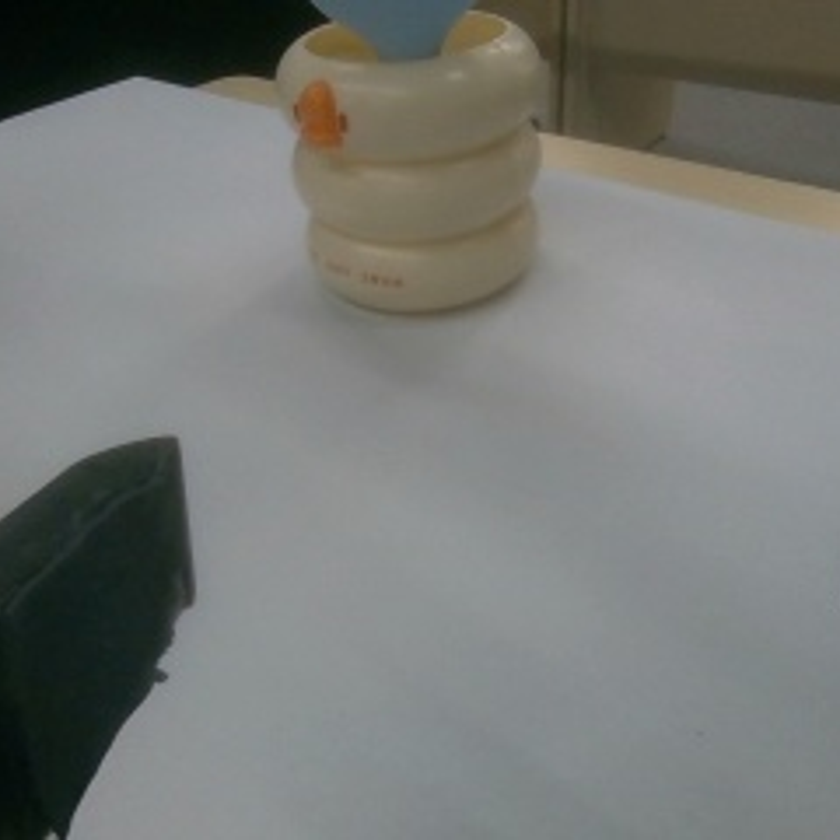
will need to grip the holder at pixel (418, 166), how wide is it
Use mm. 97
